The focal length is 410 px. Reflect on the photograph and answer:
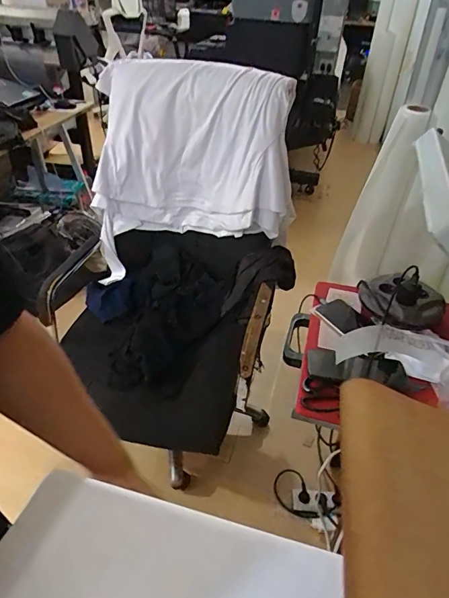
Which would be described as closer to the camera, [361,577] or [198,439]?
[361,577]

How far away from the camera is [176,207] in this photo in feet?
4.353

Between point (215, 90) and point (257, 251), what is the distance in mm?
468

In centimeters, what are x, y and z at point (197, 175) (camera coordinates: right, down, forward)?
(-8.3, -37.8, 125.6)

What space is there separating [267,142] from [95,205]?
0.560 meters

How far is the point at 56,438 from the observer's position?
0.473 meters

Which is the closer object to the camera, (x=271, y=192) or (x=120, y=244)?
(x=271, y=192)

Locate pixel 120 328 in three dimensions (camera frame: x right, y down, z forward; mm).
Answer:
(-324, 93, 1281)

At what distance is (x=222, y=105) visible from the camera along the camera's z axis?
44.81 inches

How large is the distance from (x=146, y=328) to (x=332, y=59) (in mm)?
2139

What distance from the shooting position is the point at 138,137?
123.8 centimetres

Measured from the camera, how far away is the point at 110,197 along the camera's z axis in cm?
126.6

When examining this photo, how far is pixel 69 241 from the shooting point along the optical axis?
2285 mm

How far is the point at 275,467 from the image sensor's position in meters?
1.411

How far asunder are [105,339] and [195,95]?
2.484 ft

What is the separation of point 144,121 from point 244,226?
0.429 metres

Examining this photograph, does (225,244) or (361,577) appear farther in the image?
(225,244)

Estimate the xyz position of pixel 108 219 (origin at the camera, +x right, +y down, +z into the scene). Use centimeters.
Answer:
(-37.8, -26.0, 133.8)

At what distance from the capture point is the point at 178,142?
1.223 m

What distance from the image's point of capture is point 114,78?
4.117 feet

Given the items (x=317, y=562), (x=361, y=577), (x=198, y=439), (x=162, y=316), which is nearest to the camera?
(x=361, y=577)

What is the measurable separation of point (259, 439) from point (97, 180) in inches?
40.95

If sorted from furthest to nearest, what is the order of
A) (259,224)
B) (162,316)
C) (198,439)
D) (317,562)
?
(162,316) > (259,224) > (198,439) > (317,562)
